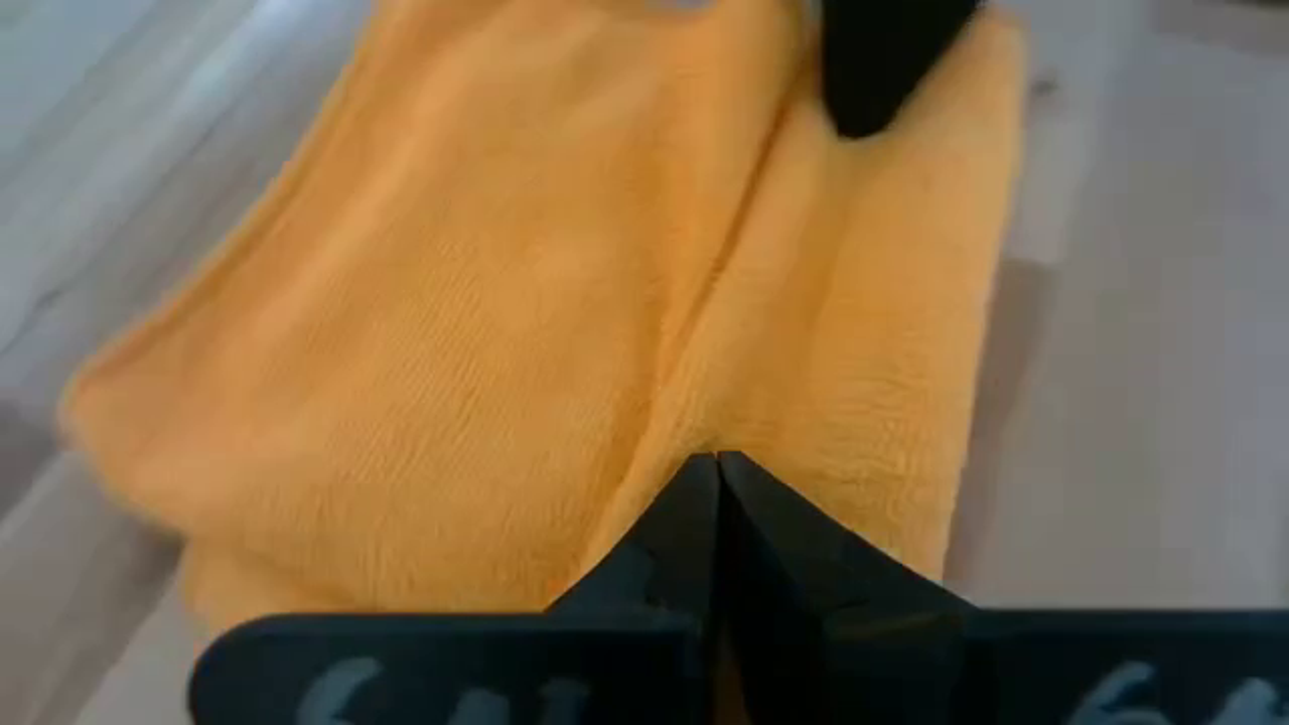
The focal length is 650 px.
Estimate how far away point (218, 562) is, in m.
0.12
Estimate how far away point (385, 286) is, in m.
0.13
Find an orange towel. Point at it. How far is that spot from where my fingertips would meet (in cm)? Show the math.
Where the fingertips would meet: pixel (710, 483), depth: about 11.0 cm
Orange towel: pixel (570, 274), depth: about 13.3 cm
Forward = object depth - fingertip depth = 13.3 - 11.0 = 2.3 cm
Right of the fingertips: about -2.6 cm
Down from the fingertips: about -3.8 cm
Distance = sqrt(forward^2 + right^2 + down^2) = sqrt(2.3^2 + (-2.6)^2 + (-3.8)^2) = 5.1 cm
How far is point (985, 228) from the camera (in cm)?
12.9
